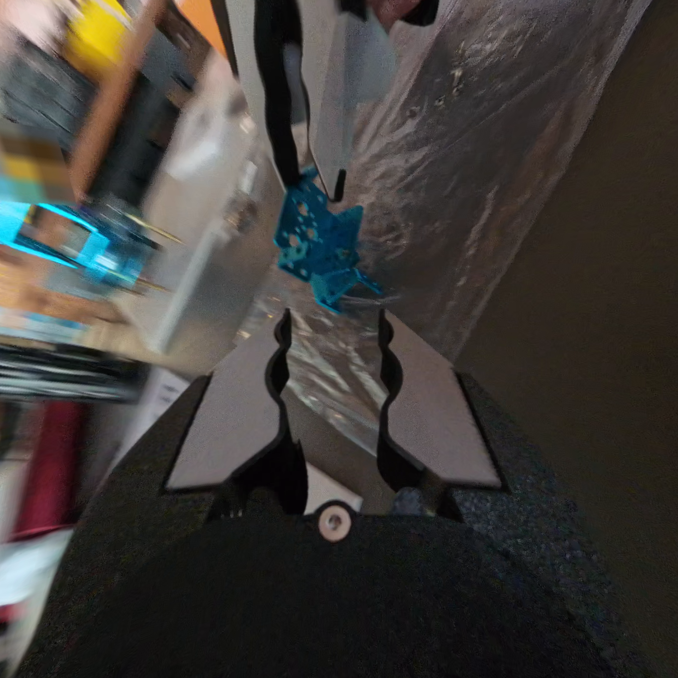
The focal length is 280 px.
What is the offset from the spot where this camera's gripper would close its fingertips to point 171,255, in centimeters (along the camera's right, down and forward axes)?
(-22.6, -9.8, 23.0)

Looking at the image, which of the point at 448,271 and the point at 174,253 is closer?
the point at 448,271

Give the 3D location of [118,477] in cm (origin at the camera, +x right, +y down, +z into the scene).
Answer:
(-4.9, 3.1, 6.3)

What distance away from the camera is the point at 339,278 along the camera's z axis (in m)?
0.158

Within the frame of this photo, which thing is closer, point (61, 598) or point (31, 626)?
point (61, 598)

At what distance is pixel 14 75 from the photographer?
3.137 ft

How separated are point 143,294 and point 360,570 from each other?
46.8cm

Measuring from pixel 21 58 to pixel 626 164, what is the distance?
1.683 m

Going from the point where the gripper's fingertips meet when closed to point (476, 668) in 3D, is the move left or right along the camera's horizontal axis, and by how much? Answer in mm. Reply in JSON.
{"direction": "right", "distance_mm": 18}

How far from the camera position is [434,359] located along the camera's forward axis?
9.9 cm

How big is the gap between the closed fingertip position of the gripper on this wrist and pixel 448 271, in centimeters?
6.4

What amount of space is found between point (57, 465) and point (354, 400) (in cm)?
41.1

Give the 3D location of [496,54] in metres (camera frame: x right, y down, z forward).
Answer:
(0.094, -0.171, 0.170)

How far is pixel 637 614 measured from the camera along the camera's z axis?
3.65 inches

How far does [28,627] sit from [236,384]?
548 mm

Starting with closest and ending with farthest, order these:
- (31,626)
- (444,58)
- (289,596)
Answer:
(289,596), (444,58), (31,626)

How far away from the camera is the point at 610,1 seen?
0.457 ft

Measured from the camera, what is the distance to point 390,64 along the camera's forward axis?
0.142 metres

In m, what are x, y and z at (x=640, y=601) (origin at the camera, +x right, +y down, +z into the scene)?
(0.099, 0.086, 0.093)

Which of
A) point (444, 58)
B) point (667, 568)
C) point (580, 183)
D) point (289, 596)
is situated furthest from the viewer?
point (444, 58)

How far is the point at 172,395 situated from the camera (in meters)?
0.295

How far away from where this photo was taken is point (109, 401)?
0.331 m

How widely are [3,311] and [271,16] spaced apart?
3860 millimetres

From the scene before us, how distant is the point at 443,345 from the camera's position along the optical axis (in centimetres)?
14.9

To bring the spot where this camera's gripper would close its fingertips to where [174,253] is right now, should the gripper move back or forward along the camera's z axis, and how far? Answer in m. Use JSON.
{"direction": "forward", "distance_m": 0.225}

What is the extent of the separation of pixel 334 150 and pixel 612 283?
0.131 meters
